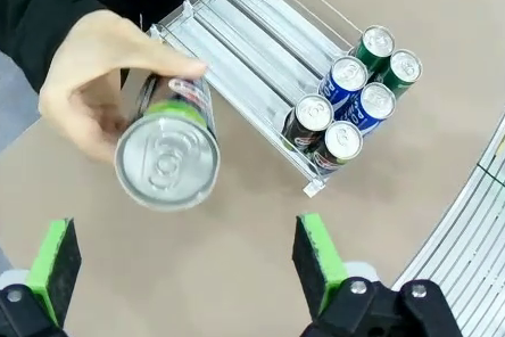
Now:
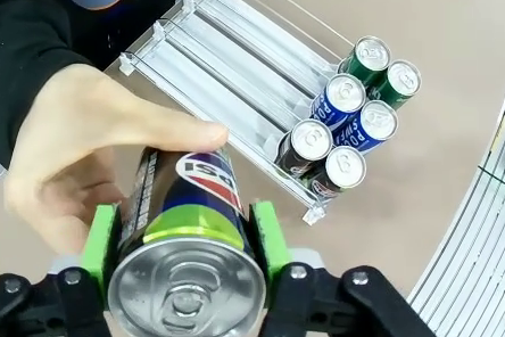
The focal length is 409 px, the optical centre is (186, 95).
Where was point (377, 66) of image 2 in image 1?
[381, 53]
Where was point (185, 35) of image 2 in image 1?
[212, 14]
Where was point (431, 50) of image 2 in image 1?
[441, 49]
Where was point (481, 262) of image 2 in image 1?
[476, 261]
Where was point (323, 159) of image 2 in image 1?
[323, 131]
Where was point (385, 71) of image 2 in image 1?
[388, 58]
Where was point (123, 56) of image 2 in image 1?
[153, 27]
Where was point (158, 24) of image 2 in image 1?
[188, 2]
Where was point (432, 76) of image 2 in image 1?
[440, 73]
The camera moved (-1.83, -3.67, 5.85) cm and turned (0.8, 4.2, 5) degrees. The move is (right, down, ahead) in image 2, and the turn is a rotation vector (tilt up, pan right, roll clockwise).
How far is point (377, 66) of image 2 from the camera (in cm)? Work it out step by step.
Match in image 1: (381, 53)
Lens distortion: too large to triangulate
Estimated depth: about 49.1 cm
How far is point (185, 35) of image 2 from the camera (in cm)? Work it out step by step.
Match in image 1: (212, 14)
Lens distortion: small
With the camera's turn undone = (212, 14) rotated by (-0.8, -4.2, -5) degrees = (175, 19)
Parallax in y = 19 - 35 = -16 px
Pixels from centre = 19 - 95 = -76 px
Depth = (focal length * move down - pixels from centre * move ahead) / parallax = (409 * (-3.67) - (-76) * 5.85) / (-16) = (-1501.03 - (-444.6)) / (-16) = -1056.43 / (-16) = 66.0 cm
